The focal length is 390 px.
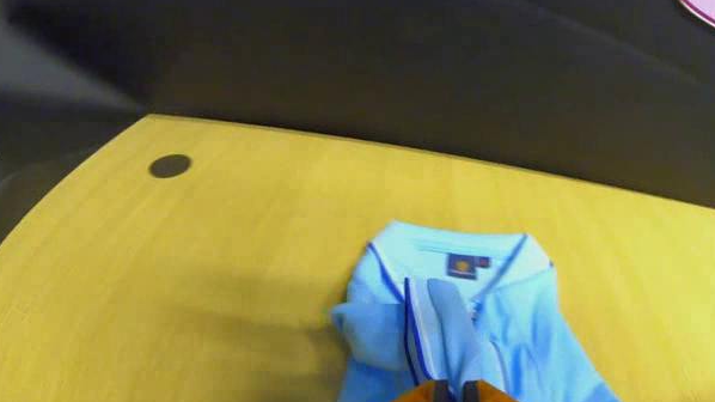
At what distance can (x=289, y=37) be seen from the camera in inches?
16.07

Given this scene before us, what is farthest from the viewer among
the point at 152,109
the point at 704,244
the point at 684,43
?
the point at 152,109

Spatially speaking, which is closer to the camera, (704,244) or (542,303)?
(542,303)

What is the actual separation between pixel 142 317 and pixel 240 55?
350 mm

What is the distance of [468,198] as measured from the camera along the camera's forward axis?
16.89 inches

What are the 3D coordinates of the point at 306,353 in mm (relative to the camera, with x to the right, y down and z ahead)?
(-41, 118, 247)

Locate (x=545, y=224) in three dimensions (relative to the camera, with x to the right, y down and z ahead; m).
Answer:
(0.210, 0.030, 0.391)

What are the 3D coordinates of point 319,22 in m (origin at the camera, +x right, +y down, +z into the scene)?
(-0.054, -0.224, 0.387)

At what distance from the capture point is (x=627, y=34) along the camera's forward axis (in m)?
0.30

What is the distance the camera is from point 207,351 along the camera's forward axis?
0.778 ft

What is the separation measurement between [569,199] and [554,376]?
29.3 cm

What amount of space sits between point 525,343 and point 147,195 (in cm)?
40.9

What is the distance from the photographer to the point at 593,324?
0.27 metres

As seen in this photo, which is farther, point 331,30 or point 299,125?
point 299,125

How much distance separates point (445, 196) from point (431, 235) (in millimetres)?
78

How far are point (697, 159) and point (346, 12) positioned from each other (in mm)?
530

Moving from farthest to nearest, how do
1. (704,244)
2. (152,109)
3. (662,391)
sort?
(152,109), (704,244), (662,391)

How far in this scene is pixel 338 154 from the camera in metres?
0.49

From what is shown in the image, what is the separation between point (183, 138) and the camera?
49.6 cm

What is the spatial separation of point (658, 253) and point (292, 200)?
0.43 metres

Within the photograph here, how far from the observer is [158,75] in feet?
1.54

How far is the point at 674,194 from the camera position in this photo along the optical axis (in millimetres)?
447

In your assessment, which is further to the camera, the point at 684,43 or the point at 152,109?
the point at 152,109
